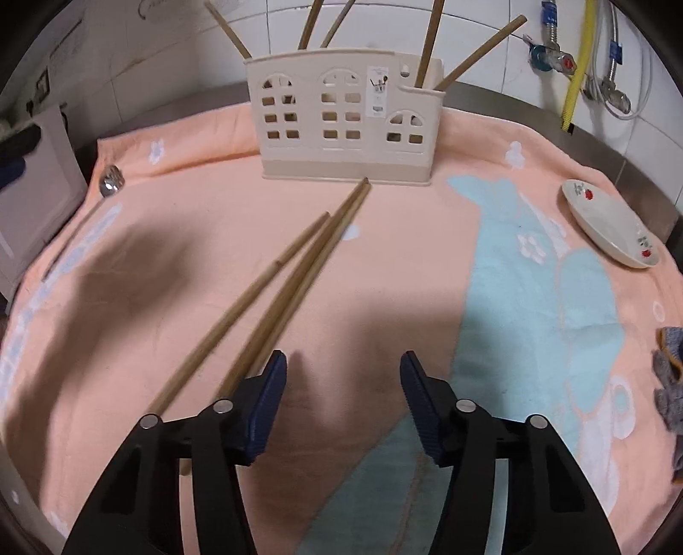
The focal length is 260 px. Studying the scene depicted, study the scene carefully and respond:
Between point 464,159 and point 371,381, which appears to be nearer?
point 371,381

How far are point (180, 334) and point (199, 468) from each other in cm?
12.0

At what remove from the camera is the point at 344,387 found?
0.127 meters

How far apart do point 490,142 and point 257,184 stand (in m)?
0.315

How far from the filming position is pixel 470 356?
0.135 metres

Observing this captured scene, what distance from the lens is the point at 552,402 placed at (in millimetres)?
108

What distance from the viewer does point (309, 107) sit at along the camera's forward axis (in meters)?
0.203

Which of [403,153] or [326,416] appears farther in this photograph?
[403,153]

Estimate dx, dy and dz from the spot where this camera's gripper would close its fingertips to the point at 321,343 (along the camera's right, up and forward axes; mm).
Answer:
(-12, 7, 14)

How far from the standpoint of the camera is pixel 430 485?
0.092 m

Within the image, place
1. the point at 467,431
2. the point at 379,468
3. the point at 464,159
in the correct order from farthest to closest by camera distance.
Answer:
the point at 464,159, the point at 379,468, the point at 467,431

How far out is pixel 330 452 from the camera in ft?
0.347

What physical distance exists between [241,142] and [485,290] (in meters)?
0.342

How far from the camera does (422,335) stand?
0.145 meters

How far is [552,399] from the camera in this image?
0.110m

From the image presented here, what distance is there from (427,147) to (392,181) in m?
0.054

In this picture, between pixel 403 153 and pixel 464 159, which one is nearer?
pixel 403 153

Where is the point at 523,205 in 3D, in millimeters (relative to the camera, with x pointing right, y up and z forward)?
(217, 100, 246)

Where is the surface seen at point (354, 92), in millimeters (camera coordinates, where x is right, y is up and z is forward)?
(13, 177, 186)

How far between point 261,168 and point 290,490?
12.76 inches

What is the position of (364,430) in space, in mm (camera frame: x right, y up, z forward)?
(12, -67, 112)

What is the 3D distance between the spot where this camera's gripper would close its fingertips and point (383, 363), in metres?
0.022

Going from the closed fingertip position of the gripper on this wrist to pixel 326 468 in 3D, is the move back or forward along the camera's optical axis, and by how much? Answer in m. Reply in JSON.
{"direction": "back", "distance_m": 0.029}

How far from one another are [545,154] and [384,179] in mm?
270

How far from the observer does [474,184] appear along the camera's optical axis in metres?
0.268

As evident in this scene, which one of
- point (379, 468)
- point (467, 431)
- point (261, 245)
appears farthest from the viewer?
point (261, 245)

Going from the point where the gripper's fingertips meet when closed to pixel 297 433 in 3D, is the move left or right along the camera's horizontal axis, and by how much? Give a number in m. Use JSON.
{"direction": "left", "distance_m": 0.022}
